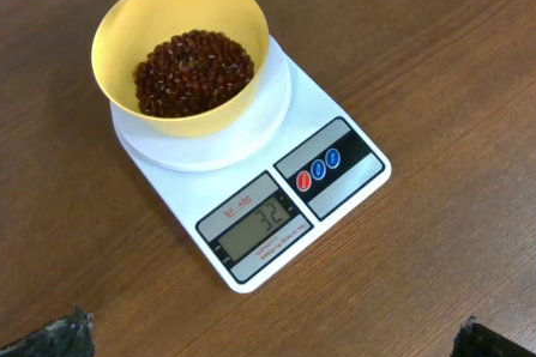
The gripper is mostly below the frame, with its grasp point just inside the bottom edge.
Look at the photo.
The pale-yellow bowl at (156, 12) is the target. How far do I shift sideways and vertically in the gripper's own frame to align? Left: 9.2 cm; up: 7.3 cm
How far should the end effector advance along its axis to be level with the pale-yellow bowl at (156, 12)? ~25.3 cm
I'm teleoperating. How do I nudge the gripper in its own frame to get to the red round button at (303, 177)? Right: 1.9 cm; down: 4.0 cm; forward: 20.2 cm
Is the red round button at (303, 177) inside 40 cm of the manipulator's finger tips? Yes
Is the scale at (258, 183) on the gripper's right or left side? Left
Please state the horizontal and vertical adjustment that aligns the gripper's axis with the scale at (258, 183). Left: 1.5 cm; down: 4.3 cm
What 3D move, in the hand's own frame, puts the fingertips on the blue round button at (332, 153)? Right: 4.1 cm; down: 2.5 cm; forward: 21.5 cm
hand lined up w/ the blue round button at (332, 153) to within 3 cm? No
